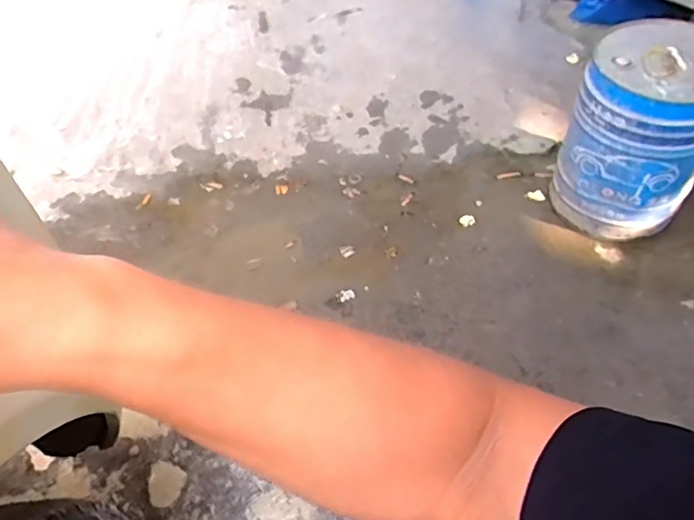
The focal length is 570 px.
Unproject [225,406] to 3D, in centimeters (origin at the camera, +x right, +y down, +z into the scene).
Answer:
(-4.9, 5.9, 22.5)

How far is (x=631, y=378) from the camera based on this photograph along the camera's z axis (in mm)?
1018

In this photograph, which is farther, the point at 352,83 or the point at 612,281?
the point at 352,83

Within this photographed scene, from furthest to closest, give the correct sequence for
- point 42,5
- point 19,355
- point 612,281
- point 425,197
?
point 42,5
point 425,197
point 612,281
point 19,355

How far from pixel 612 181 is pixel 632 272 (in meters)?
0.21

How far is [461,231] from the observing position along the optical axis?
4.249ft

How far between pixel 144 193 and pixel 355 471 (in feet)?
4.29

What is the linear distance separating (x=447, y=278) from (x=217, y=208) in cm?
58.6

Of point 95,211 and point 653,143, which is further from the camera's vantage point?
point 95,211

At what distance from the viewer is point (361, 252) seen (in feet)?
4.13

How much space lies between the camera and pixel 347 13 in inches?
66.99

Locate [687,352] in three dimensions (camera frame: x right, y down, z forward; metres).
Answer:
(0.638, 0.174, 1.064)

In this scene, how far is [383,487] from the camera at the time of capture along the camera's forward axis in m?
0.26

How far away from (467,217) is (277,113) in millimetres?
609

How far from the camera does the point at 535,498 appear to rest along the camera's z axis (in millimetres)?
241

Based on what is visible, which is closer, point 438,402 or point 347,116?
point 438,402

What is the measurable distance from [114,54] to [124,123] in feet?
0.85

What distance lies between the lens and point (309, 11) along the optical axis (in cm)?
170.9

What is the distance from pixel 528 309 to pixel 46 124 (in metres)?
1.37

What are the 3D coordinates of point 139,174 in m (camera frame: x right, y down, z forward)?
(-0.536, -0.219, 1.465)

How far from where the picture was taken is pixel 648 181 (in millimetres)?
1105

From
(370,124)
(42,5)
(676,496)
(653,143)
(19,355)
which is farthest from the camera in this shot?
(42,5)

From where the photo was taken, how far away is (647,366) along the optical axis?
103.4cm
